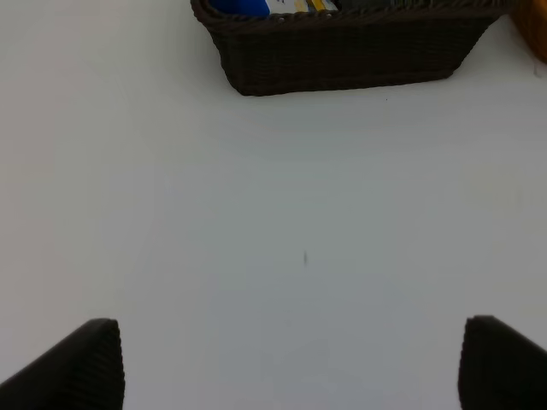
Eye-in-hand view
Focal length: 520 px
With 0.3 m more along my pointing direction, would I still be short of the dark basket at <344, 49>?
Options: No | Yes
Yes
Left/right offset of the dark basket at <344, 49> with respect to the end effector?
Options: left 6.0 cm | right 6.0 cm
right 6.0 cm
